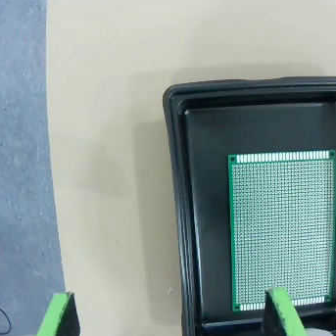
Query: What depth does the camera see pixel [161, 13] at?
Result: Pixel [161, 13] is at a depth of 0.237 m.
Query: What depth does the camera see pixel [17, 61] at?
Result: Pixel [17, 61] is at a depth of 1.120 m.
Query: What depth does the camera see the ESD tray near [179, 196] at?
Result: The ESD tray near [179, 196] is at a depth of 0.220 m.
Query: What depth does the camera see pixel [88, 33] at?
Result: Pixel [88, 33] is at a depth of 0.242 m.
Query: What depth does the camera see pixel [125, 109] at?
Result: Pixel [125, 109] is at a depth of 0.245 m.
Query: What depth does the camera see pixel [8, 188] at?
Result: Pixel [8, 188] is at a depth of 1.168 m.
